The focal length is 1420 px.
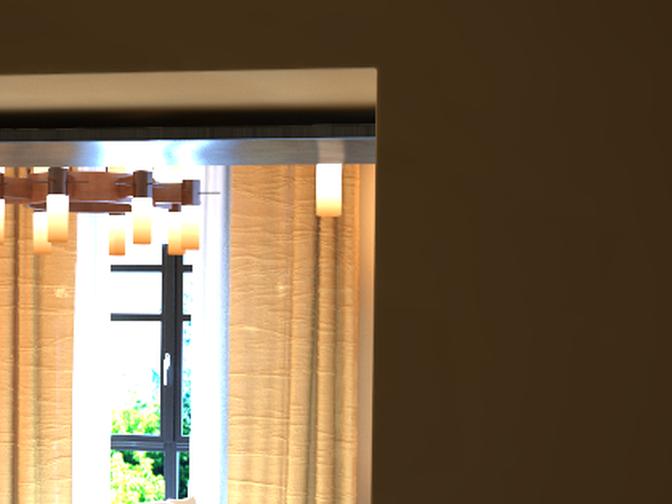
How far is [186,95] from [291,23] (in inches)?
19.0

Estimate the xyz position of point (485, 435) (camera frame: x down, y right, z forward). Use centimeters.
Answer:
(44, 36, 343)

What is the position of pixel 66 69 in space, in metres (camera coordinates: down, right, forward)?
(-0.46, -0.68, 3.60)

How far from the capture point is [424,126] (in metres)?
3.49

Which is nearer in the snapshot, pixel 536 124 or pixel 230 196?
pixel 536 124

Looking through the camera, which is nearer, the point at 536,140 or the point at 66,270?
the point at 536,140

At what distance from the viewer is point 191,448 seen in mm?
8268

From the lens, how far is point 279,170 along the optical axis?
8.26 metres

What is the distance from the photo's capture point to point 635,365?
340 cm

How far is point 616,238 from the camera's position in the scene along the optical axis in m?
3.42

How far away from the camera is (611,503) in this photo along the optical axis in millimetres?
3383

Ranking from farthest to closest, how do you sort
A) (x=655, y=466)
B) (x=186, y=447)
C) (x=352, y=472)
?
(x=186, y=447), (x=352, y=472), (x=655, y=466)

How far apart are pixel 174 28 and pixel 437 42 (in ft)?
2.14

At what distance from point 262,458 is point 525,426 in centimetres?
490

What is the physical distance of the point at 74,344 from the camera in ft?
27.3

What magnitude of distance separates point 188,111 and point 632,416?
62.6 inches

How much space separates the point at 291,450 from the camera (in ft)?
26.5

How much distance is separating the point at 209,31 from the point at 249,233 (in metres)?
4.71

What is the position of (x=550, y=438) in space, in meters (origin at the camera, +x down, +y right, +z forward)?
(0.45, 0.51, 3.41)

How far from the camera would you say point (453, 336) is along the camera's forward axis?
3451 mm

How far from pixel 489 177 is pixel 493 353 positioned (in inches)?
16.7

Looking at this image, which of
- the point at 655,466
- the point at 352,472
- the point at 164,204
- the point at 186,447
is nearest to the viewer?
the point at 655,466
